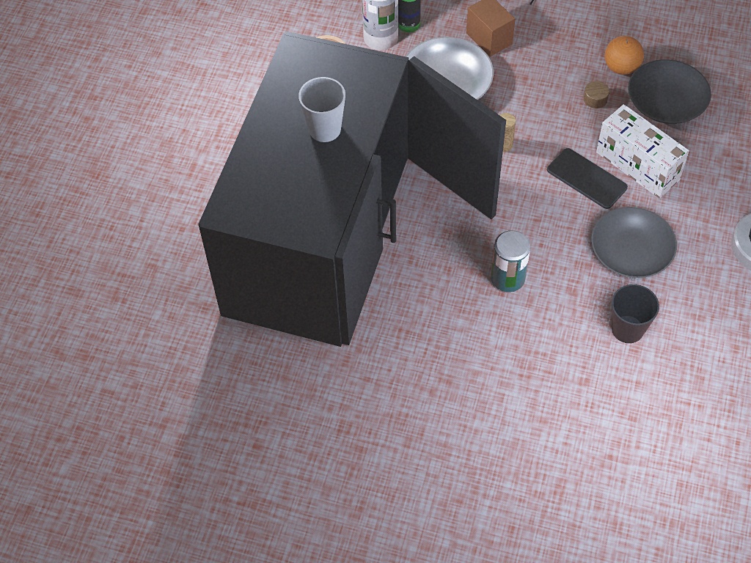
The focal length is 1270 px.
How far away does the cup at (x=633, y=312) sit from the point where this was shot (m)?
2.39
So how far is the cup at (x=633, y=312) from the point at (x=347, y=330) (m)?
0.54
Depth of the phone at (x=587, y=178) from the viewer (m)?
2.56
From the viewpoint of this shot, is the point at (x=645, y=318) under 3 m away? True or false?
True.
Tell me the distance from the viewpoint to the box at (x=490, y=26). Report lengths in m.
2.68
Depth of the can at (x=510, y=261) from the viewer (m)?
2.34
Depth-wise, which is further back, the point at (x=377, y=151) or the point at (x=614, y=523)?
point at (x=377, y=151)
Estimate how far from the lens the point at (x=623, y=60) is. Report lengths in m.
2.65
